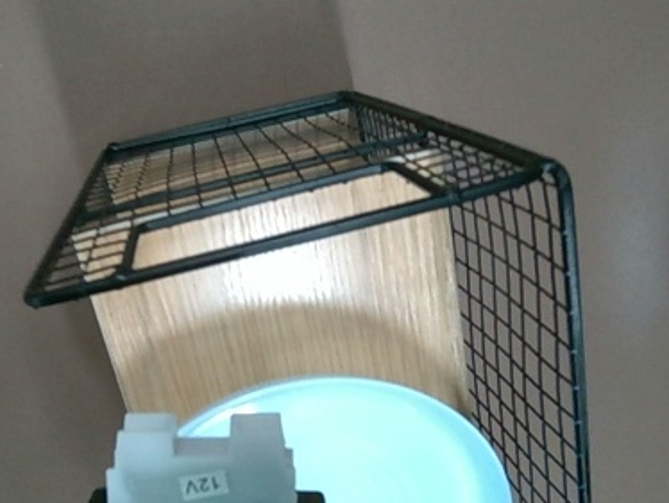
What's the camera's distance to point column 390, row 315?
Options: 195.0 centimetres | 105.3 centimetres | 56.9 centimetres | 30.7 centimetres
30.7 centimetres
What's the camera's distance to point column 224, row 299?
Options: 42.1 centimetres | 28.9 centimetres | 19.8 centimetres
28.9 centimetres
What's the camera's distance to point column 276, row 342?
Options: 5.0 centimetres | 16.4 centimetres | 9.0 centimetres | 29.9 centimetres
29.9 centimetres
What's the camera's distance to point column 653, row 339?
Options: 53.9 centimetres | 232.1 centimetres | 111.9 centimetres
53.9 centimetres
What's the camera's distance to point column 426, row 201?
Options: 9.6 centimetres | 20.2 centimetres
20.2 centimetres
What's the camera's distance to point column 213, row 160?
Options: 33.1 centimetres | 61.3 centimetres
33.1 centimetres
